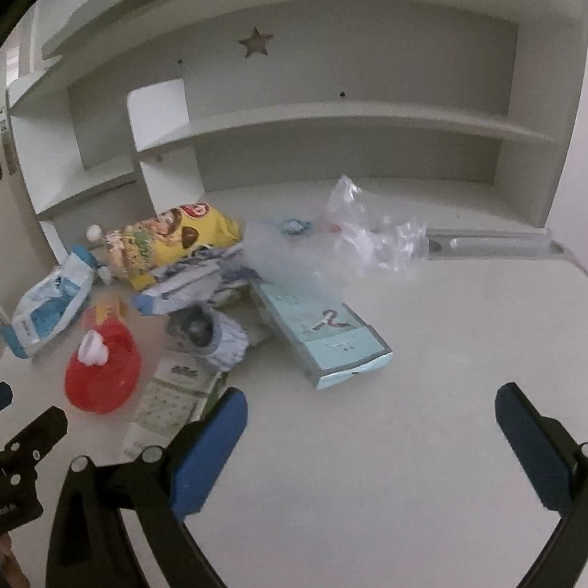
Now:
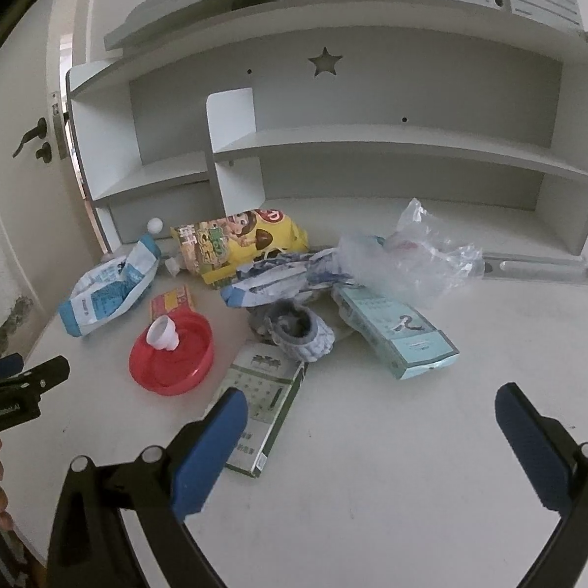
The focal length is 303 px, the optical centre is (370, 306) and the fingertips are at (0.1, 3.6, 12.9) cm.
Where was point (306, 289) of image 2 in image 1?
[222, 289]
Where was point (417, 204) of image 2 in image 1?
[347, 182]
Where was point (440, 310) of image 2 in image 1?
[377, 299]
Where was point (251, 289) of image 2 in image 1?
[162, 294]
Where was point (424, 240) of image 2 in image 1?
[354, 222]
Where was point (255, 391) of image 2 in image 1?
[172, 407]
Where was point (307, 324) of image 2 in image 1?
[211, 330]
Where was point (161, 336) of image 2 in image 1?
[89, 352]
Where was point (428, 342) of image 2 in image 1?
[353, 340]
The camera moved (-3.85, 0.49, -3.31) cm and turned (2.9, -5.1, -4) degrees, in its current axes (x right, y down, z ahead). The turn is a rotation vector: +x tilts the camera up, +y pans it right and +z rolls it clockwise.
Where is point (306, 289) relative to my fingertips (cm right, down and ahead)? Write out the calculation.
Match in image 1: (222, 289)
Lens distortion: too large to triangulate
Depth by eye: about 25.7 cm
Right of the camera = (x - centre x) * depth / focal length = (306 - 370) * 25.7 / 303 = -5.4 cm
Down from the camera = (y - centre y) * depth / focal length = (289 - 306) * 25.7 / 303 = -1.4 cm
From the fingertips = (right, down, depth) - fingertips = (-5.4, -1.4, 25.7) - (0.1, 3.6, 12.9) = (-5.5, -5.0, 12.8) cm
Between the fingers? no
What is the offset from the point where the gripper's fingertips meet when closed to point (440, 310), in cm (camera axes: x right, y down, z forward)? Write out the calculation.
Match in image 1: (377, 299)
Lens distortion: small
With the camera's turn undone = (377, 299) rotated by (-2.9, 5.1, 4) degrees = (404, 316)
Shift in x = 404 - 440 = -36 px
Pixels from centre = 404 - 370 = 34 px
Depth = (focal length * move right - pixels from centre * move ahead) / shift = (303 * (-3.85) - 34 * (-3.31)) / (-36) = (-1166.55 - (-112.54)) / (-36) = -1054.01 / (-36) = 29.3 cm
Right of the camera = (x - centre x) * depth / focal length = (440 - 370) * 29.3 / 303 = 6.8 cm
Down from the camera = (y - centre y) * depth / focal length = (310 - 306) * 29.3 / 303 = 0.4 cm
From the fingertips = (right, down, depth) - fingertips = (6.8, 0.4, 29.3) - (0.1, 3.6, 12.9) = (6.7, -3.2, 16.4) cm
Between the fingers? no
